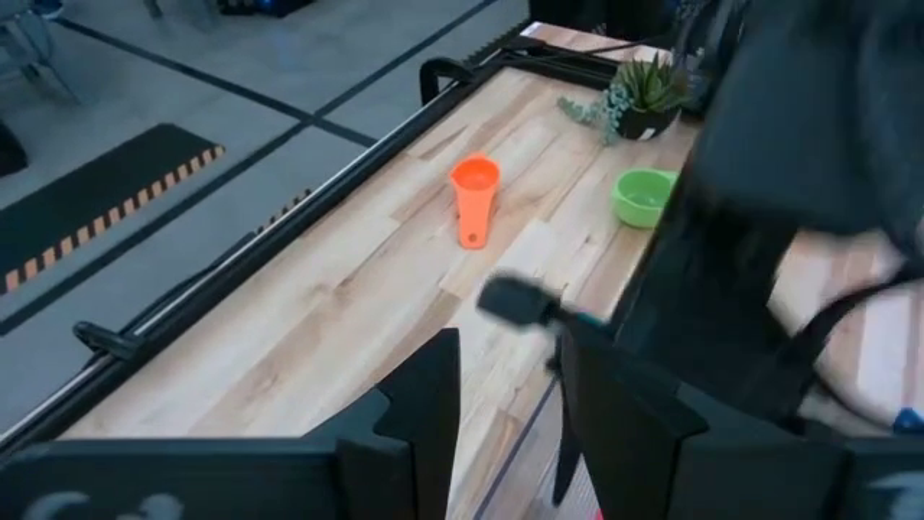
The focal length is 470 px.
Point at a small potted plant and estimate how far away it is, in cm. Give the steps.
Position in the image: (633, 113)
Edges: (595, 124), (681, 77)
Size in pixels = √((681 − 595)² + (124 − 77)²) = 98 px
True size ≈ 12.6 cm
Distance = focal length × true size ÷ size in pixels = 470 × 12.6 ÷ 98 = 60.4 cm
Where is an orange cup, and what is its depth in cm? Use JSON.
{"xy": [477, 172], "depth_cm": 60.6}
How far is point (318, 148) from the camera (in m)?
2.17
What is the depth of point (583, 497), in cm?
37.2
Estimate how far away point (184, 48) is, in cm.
296.9
